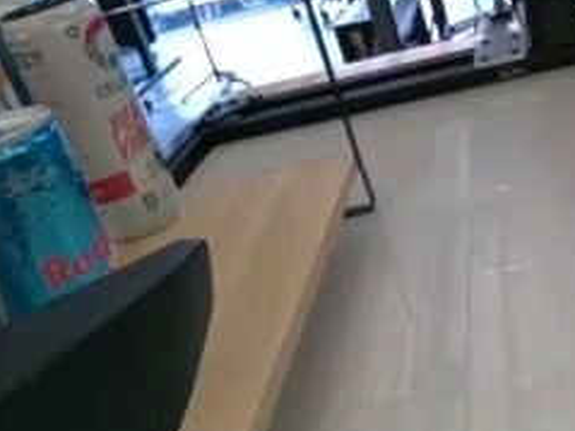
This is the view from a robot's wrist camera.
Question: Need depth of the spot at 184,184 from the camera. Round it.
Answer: 0.75m.

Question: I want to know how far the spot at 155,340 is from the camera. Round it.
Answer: 0.10m.

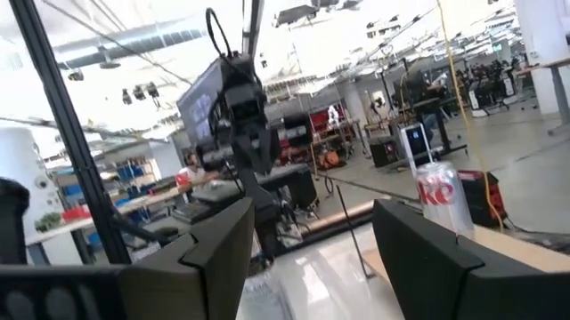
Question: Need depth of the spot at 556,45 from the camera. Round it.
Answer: 3.80m.

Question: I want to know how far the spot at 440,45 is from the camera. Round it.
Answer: 4.72m.

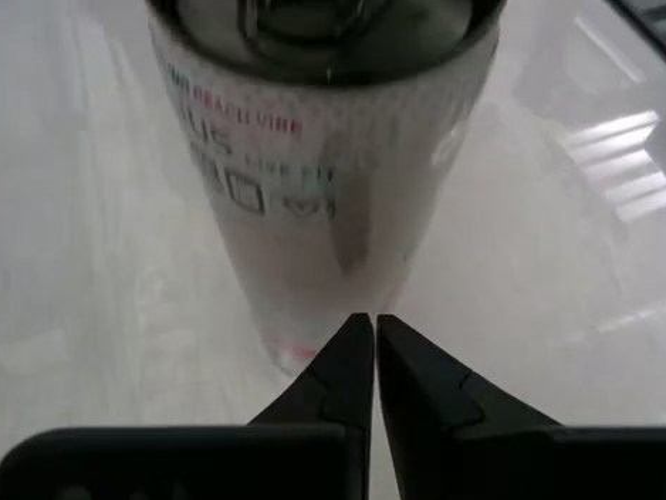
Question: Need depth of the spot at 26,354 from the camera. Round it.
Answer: 0.20m.

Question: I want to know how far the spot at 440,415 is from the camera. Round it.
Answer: 0.06m.

